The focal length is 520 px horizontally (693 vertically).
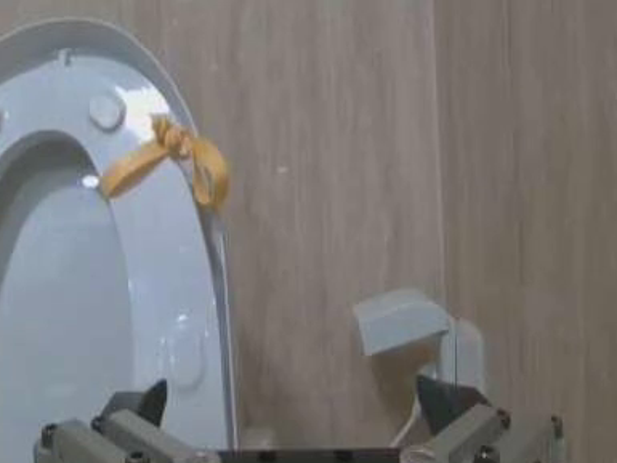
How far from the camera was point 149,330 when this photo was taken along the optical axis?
451 mm

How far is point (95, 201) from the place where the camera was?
1.731 ft

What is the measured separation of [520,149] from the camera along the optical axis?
631mm

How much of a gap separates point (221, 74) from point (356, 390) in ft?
1.349

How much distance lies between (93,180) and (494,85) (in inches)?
20.07

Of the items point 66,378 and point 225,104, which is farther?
point 225,104

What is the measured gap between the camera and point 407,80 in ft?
2.639

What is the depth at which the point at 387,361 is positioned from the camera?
2.523 ft

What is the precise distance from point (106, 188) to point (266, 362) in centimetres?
36.0

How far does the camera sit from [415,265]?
30.85 inches

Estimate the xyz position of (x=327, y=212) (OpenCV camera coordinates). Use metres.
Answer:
(0.027, -0.021, 0.786)

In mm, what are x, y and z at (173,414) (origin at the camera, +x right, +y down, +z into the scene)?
(-114, 115, 429)

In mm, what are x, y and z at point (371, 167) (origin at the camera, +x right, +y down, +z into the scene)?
(92, -72, 793)

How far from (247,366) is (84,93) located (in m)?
0.385

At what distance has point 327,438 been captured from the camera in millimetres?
766

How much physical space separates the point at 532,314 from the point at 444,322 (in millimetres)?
101

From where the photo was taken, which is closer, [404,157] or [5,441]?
[5,441]

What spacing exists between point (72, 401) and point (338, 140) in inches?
18.44

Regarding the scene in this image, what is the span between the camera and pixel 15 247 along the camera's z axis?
515 millimetres

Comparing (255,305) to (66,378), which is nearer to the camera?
(66,378)

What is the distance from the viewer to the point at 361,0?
2.663 ft
